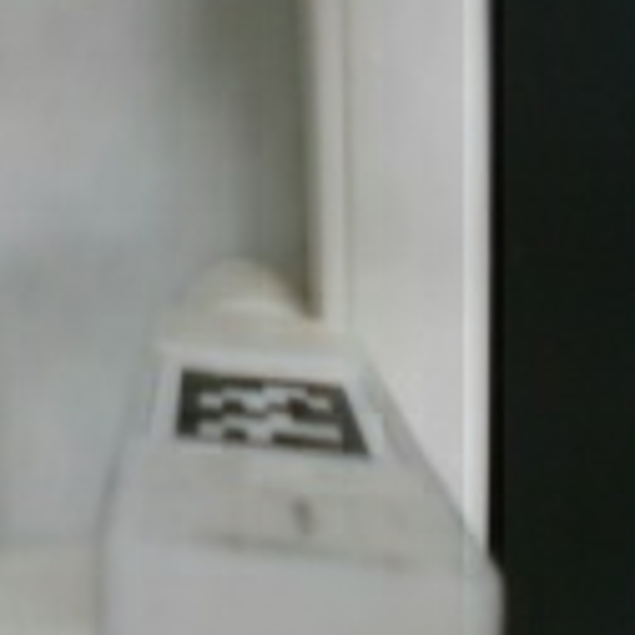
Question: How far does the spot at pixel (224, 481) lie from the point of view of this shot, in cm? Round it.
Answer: 7 cm

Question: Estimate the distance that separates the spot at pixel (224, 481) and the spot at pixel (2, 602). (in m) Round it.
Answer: 0.08 m

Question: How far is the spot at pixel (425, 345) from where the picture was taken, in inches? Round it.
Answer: 5 in

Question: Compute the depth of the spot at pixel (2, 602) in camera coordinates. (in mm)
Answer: 135 mm

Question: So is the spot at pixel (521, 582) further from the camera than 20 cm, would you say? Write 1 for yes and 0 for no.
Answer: 0

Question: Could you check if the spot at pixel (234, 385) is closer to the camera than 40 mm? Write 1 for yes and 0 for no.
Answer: 0

